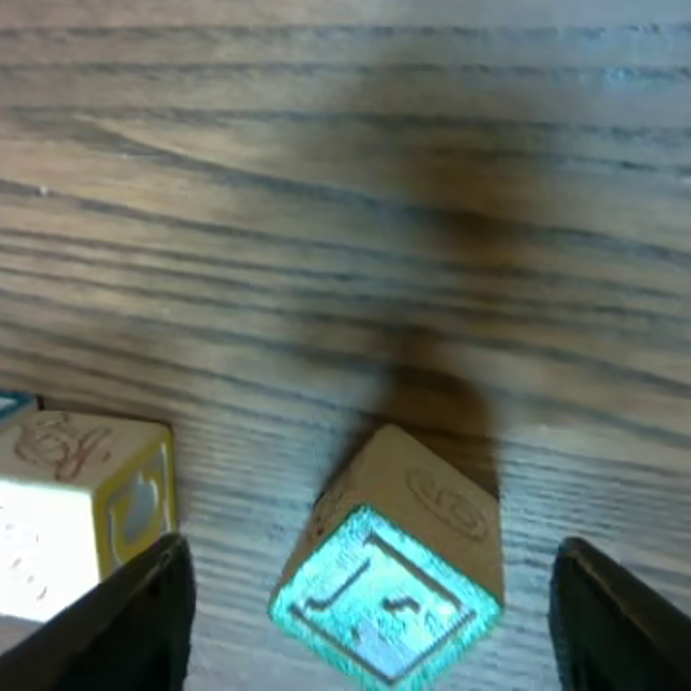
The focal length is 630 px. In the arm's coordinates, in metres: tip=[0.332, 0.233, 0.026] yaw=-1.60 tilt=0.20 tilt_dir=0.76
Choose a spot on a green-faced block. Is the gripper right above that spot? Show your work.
Green-faced block: pixel (388, 594)
Where the gripper would land: (370, 556)
Gap right in the image ≈ 0.003 m
Gap up in the image ≈ -0.007 m
Image right, in the arm's axes = (cos(yaw), sin(yaw)) = (cos(-1.60), sin(-1.60)) = (-0.029, -1.000)
Image up, in the arm's axes = (-sin(yaw), cos(yaw)) = (1.000, -0.029)
Move = gap right × image right + gap up × image up = 0.003 × (-0.029, -1.000) + (-0.007) × (1.000, -0.029) = (-0.007, -0.003) m
Target = tip + move = (0.332, 0.233) + (-0.007, -0.003) = (0.325, 0.230) m
Distance to move = √((-0.007)² + (-0.003)²) = 0.008 m
Lined up (within 0.02 m)? 0.008 < 0.02, so yes
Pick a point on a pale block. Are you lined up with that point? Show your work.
Pale block: pixel (56, 496)
Where the gripper would land: (370, 556)
Gap right in the image ≈ -0.055 m
Gap up in the image ≈ 0.004 m
Image right, in the arm's axes = (cos(yaw), sin(yaw)) = (cos(-1.60), sin(-1.60)) = (-0.029, -1.000)
Image up, in the arm's axes = (-sin(yaw), cos(yaw)) = (1.000, -0.029)
Move = gap right × image right + gap up × image up = -0.055 × (-0.029, -1.000) + 0.004 × (1.000, -0.029) = (0.006, 0.055) m
Target = tip + move = (0.332, 0.233) + (0.006, 0.055) = (0.338, 0.288) m
Distance to move = √(0.006² + 0.055²) = 0.055 m
Lined up (within 0.02 m)? 0.055 ≥ 0.02, so no
